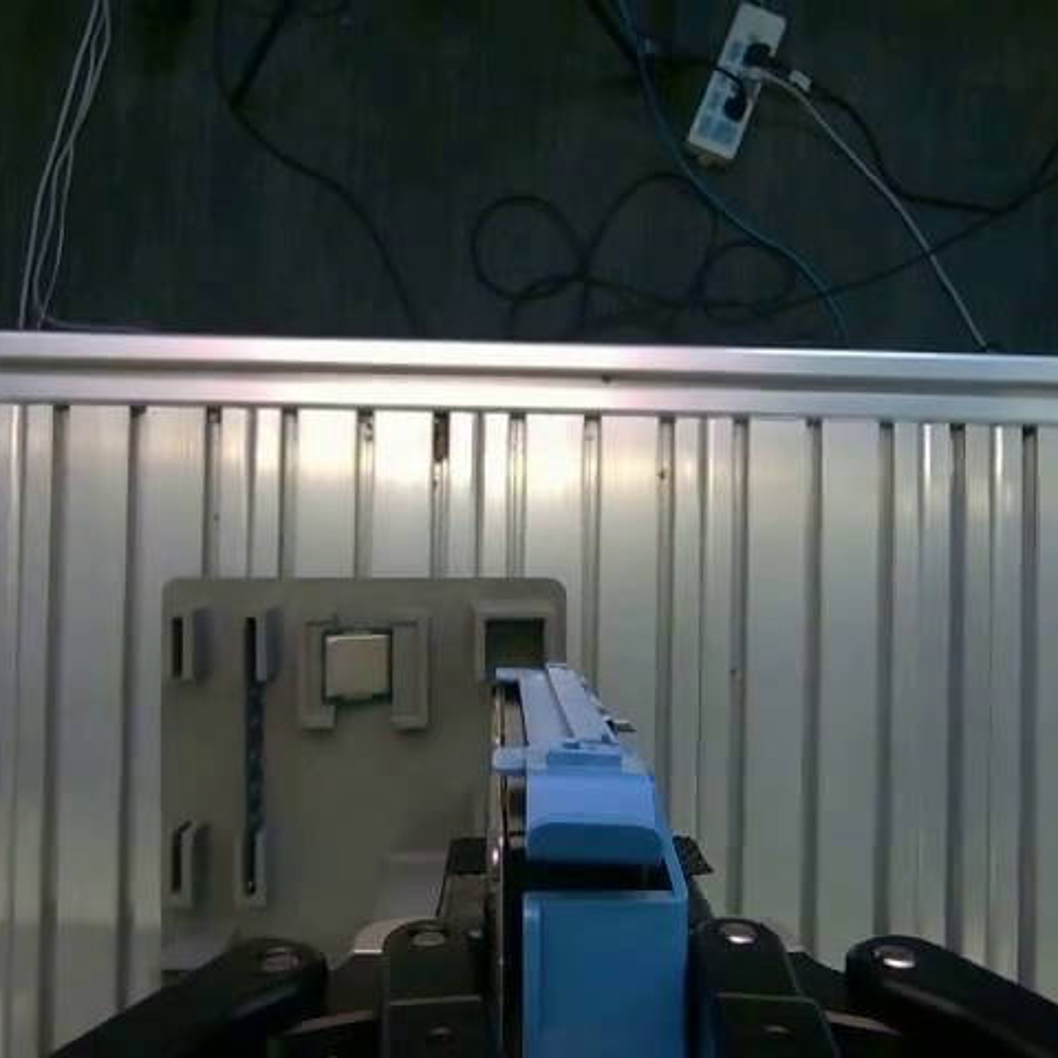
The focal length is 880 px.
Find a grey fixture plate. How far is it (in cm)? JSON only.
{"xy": [380, 803], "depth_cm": 44.8}
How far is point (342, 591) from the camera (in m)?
0.45
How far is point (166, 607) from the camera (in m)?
0.43
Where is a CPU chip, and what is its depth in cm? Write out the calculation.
Pixel: (358, 668)
Edges: (357, 631), (357, 699)
Size in pixels = 699 - 631 = 68 px
Physical size: about 3.4 cm
Depth = focal length * physical size / size in pixels = 880 * 3.4 / 68 = 44.0 cm
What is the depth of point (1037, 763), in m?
0.47
